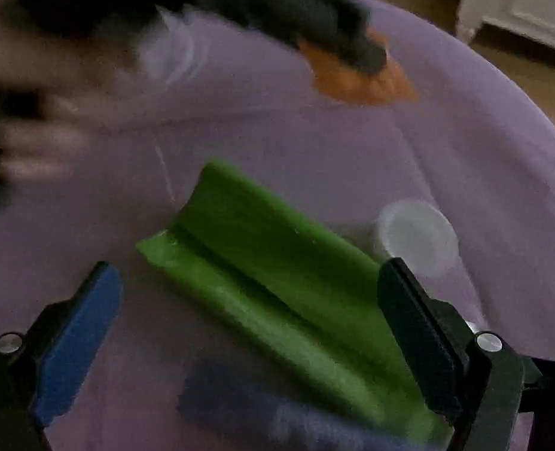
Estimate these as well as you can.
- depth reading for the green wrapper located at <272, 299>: 15.0 cm.
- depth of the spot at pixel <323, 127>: 20.4 cm.
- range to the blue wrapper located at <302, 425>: 12.4 cm.
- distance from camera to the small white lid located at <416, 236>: 16.4 cm.
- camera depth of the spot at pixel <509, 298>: 15.2 cm.
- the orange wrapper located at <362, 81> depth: 17.7 cm.
